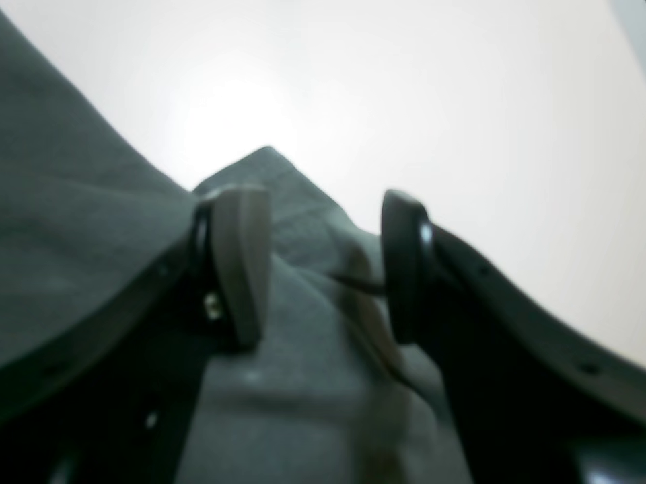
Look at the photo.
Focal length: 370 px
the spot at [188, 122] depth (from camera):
15.7 cm
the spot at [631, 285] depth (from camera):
24.7 cm
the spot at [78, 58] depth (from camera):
14.4 cm
